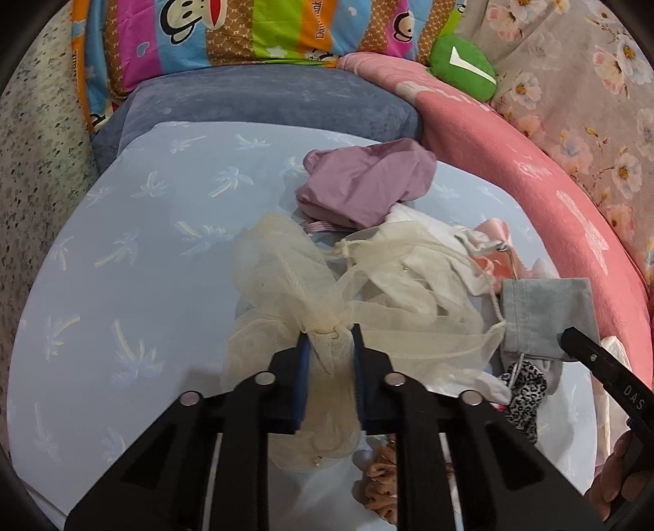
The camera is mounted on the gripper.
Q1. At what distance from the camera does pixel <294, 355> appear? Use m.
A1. approx. 0.092 meters

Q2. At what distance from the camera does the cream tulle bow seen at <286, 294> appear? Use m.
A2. approx. 0.119 meters

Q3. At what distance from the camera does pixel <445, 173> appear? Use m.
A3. approx. 0.335 meters

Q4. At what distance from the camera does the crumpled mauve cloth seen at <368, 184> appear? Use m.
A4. approx. 0.170 meters

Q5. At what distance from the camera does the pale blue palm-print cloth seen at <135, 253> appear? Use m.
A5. approx. 0.160 meters

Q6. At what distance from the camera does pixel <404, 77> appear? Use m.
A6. approx. 0.582 meters

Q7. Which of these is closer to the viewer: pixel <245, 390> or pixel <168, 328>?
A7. pixel <245, 390>

